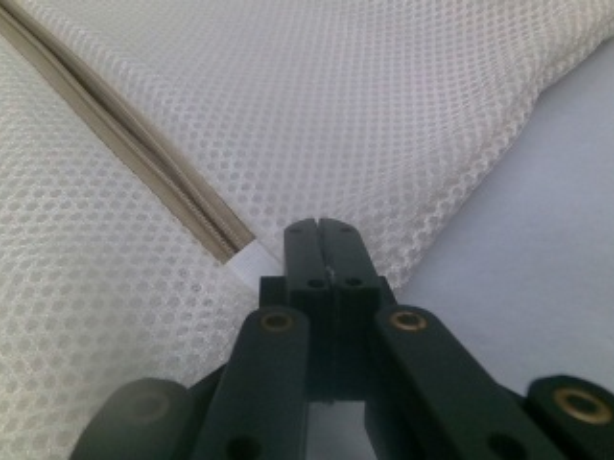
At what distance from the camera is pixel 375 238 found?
0.327 ft

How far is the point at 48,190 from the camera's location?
0.104 metres

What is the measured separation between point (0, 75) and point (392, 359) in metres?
0.181

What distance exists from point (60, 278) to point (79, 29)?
133 millimetres

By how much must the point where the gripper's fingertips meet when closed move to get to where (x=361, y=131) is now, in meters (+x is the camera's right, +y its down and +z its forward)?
(0.016, -0.041, 0.025)

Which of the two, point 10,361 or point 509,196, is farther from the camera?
point 509,196

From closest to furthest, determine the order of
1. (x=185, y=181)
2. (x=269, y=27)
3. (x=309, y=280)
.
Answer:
(x=309, y=280)
(x=185, y=181)
(x=269, y=27)

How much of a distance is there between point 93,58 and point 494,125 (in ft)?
0.489

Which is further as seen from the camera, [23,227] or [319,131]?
[319,131]

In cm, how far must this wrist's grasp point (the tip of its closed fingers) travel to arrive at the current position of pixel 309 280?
3.4

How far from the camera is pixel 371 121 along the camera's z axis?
0.141 meters

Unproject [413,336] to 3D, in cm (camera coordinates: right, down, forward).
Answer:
(1.7, 1.7, 6.6)

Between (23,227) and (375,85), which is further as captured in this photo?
(375,85)

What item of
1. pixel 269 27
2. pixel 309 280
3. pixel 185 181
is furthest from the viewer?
pixel 269 27

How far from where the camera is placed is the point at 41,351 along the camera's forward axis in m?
0.081

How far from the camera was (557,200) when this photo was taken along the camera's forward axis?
143 mm

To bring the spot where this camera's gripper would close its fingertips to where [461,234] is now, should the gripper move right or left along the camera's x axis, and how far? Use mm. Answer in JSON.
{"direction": "right", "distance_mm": 41}

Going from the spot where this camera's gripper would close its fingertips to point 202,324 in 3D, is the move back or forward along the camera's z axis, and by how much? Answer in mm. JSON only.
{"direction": "back", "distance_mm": 24}

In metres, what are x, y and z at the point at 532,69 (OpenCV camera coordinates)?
(0.079, -0.056, 0.150)

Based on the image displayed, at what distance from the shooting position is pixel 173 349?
86mm

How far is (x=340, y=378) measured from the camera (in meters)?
0.079

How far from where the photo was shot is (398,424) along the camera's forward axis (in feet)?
0.214

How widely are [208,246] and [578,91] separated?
0.536 ft

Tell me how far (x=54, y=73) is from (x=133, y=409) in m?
0.157

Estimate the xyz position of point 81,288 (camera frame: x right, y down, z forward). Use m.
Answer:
(-0.049, 0.013, 0.088)

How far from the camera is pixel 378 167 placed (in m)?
0.121

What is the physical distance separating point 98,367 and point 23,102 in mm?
111
